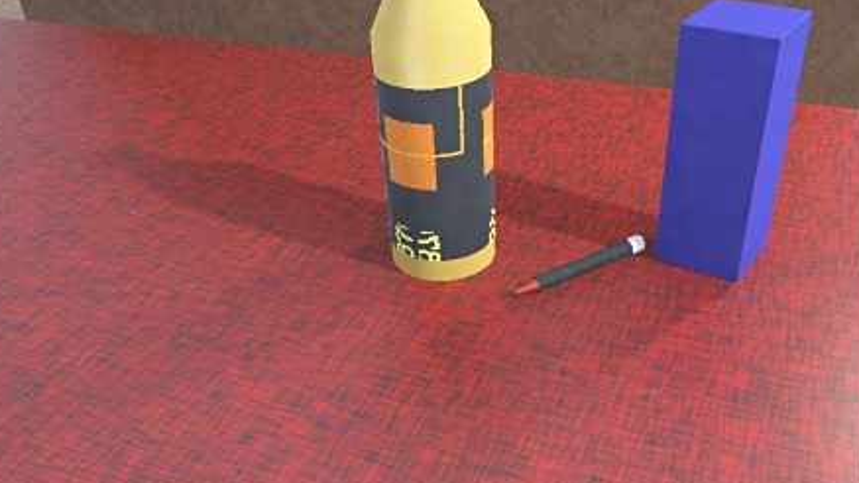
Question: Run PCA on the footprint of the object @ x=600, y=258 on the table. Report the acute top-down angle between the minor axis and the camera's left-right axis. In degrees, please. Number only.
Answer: 62

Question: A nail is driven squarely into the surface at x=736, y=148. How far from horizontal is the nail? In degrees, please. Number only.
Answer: 0

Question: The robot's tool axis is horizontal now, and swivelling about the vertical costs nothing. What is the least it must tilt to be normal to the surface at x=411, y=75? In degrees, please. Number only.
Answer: 0

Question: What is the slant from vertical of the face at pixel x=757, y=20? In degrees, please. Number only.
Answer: 90

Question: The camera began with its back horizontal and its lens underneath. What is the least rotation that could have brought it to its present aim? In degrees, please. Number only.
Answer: 58

